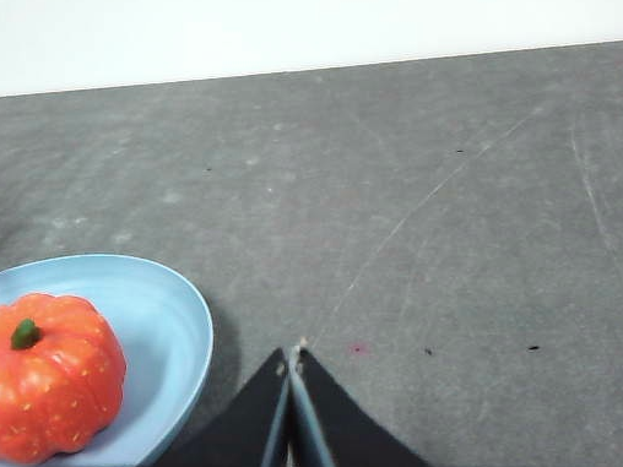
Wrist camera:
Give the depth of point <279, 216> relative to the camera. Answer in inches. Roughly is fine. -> About 17 inches
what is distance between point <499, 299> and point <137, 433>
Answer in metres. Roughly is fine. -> About 0.21 metres
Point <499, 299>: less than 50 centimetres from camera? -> Yes
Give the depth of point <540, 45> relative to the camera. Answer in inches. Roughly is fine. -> About 29 inches
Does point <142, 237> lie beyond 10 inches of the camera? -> Yes
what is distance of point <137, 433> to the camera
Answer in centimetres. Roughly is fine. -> About 26 centimetres
